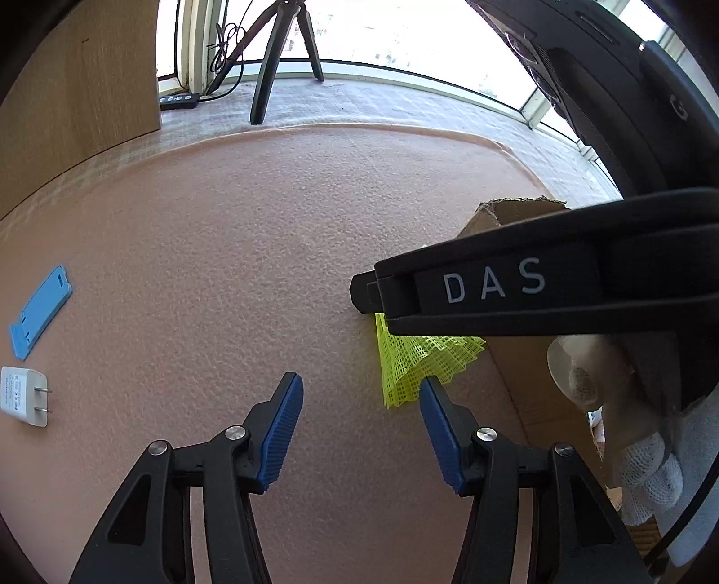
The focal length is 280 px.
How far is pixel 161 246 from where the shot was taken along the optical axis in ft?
0.485

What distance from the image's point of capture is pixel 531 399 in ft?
0.508

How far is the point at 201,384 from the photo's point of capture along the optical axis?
0.404ft

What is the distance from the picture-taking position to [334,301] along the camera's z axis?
16.7 centimetres

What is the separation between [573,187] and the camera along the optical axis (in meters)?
0.479

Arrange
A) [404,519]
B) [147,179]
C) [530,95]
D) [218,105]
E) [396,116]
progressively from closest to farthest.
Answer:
[404,519] < [147,179] < [218,105] < [396,116] < [530,95]

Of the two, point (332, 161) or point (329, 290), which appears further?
point (332, 161)

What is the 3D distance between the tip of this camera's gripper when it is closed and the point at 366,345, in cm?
3.1

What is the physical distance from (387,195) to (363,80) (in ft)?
1.080

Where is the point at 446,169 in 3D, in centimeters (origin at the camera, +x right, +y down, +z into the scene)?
(9.8, -15.2, 27.7)

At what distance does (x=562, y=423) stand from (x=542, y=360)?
0.048 m

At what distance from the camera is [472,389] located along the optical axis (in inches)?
6.53

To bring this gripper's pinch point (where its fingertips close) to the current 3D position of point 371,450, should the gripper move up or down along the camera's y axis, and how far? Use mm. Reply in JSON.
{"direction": "down", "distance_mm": 44}

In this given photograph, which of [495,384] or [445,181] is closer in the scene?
[495,384]

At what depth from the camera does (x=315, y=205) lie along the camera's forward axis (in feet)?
0.646

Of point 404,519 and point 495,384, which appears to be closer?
point 404,519

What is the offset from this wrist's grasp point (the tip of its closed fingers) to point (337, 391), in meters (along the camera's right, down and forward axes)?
(-0.012, 0.013, 0.013)

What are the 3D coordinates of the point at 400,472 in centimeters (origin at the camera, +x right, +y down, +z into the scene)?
(2.2, 9.4, 13.1)

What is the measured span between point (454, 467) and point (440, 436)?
18mm

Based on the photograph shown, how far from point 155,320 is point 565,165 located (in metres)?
0.952

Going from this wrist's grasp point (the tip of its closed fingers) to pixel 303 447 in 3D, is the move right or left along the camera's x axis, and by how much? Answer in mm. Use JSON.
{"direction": "left", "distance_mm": 28}

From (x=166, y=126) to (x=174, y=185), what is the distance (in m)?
0.127

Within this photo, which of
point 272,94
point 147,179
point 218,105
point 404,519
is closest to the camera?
point 404,519

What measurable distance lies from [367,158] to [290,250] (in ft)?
0.453

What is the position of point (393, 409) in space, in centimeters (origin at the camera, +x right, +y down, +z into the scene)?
(1.9, 6.0, 14.7)

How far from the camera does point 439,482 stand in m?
0.133

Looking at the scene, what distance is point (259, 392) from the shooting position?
131mm
